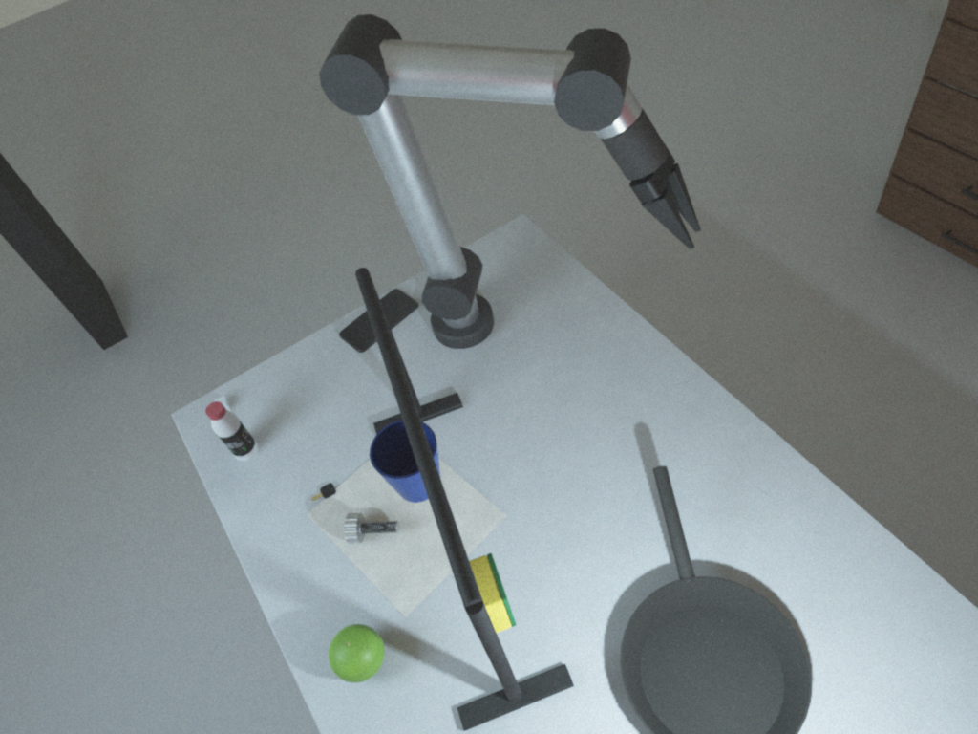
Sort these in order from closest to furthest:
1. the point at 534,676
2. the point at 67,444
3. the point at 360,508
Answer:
the point at 534,676
the point at 360,508
the point at 67,444

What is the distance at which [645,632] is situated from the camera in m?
1.038

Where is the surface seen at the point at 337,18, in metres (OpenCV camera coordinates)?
(-0.761, -1.750, 3.746)

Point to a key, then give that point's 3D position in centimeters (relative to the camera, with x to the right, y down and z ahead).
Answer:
(326,491), at (-27.5, 21.1, 125.9)

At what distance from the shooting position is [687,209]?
1.134 m

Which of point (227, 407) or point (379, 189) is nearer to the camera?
point (227, 407)

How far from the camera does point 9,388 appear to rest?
251.1cm

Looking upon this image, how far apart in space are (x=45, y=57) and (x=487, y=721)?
431.7 centimetres

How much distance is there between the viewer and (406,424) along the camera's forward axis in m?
0.867

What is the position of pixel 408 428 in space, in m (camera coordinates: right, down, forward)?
(-0.093, 0.071, 0.862)

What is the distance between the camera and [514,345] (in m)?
1.398

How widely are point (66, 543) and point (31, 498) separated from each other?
0.227 metres

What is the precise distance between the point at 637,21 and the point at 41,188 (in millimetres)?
2706

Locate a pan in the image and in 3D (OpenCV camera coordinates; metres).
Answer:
[712, 653], at (0.305, 0.391, 1.018)

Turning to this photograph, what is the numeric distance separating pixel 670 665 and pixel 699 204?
74.55 inches

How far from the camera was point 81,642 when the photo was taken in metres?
1.922

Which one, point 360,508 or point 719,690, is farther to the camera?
point 360,508

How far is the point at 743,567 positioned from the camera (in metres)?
1.086

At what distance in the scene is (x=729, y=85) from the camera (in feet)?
9.682
